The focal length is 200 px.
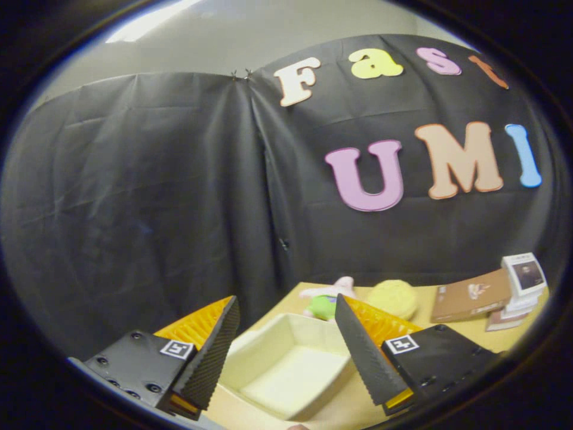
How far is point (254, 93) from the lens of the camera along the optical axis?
929mm

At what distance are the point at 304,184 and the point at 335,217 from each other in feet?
0.719

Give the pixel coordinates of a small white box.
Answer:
[524,280]

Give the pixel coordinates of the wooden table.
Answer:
(477, 337)

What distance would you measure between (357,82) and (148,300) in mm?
1310

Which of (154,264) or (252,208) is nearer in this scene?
(154,264)

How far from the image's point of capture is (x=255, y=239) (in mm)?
834

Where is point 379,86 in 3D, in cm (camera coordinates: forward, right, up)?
(57.7, 38.3, 62.3)

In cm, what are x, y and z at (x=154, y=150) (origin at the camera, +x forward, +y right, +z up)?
(61.7, -52.7, 30.5)

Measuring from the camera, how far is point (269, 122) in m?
0.907

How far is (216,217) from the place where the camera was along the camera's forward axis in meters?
0.756

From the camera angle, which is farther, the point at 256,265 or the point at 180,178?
the point at 256,265

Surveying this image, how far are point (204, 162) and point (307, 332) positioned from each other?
0.797 meters

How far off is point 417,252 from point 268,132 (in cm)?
92.3

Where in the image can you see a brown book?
(469,297)

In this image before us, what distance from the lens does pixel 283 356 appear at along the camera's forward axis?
352 mm

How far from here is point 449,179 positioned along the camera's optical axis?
0.520 metres

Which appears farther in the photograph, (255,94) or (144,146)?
(255,94)

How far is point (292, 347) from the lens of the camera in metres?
0.379

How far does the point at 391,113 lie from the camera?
1.942ft
